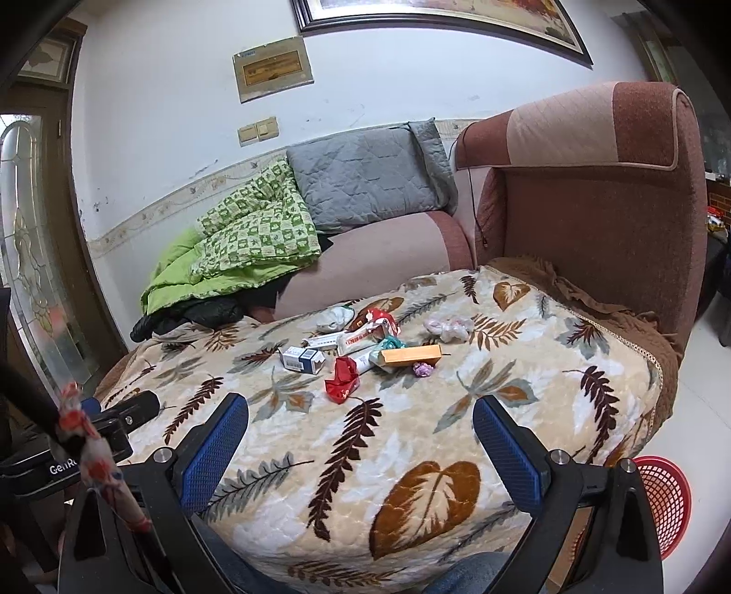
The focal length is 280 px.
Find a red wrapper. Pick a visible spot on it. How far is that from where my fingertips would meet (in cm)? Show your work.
Where the fingertips would meet: at (363, 393), depth ≈ 12.9 cm
Red wrapper: at (346, 382), depth ≈ 47.7 cm
Forward = object depth - fingertip depth = 47.7 - 12.9 = 34.8 cm
Right of the fingertips ≈ -2.6 cm
Down from the fingertips ≈ 7.8 cm
Total distance = sqrt(forward^2 + right^2 + down^2) = sqrt(34.8^2 + (-2.6)^2 + 7.8^2) = 35.8 cm
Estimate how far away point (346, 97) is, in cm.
91.0
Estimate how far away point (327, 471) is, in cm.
32.5
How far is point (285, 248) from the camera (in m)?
0.833
